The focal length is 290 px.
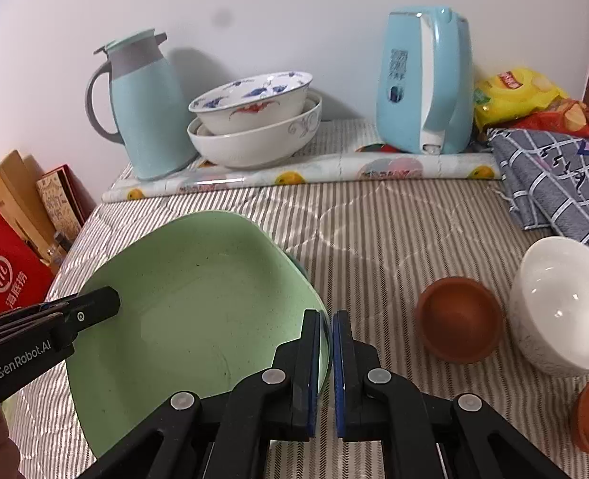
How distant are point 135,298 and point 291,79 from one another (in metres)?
0.395

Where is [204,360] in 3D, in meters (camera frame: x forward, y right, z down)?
(0.151, -0.053, 0.068)

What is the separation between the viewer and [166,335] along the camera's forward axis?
161 millimetres

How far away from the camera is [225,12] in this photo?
36.8 centimetres

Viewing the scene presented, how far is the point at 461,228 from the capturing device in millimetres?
279

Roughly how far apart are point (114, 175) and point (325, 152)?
1.789ft

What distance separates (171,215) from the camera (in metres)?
0.376

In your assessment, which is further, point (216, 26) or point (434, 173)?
point (216, 26)

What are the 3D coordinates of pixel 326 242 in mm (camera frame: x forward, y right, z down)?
(298, 33, 3)

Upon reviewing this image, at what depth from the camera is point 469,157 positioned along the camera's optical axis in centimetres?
31.2

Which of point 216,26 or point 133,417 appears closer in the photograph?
point 133,417

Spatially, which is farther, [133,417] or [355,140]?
[355,140]

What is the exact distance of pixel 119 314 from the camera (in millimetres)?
163

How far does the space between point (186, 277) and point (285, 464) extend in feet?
0.489

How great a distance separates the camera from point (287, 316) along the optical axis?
0.150 metres

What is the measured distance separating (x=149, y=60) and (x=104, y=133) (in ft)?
0.441

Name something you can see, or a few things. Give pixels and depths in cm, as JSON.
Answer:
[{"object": "checked cloth", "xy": [572, 182], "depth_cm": 23.7}, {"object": "plate", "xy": [197, 301], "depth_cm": 17.2}, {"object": "patterned mat", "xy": [320, 173], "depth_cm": 35.1}, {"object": "white bowl", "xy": [567, 301], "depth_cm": 17.9}, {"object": "light blue kettle", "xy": [425, 78], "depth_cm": 28.5}]

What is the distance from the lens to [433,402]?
0.066 metres
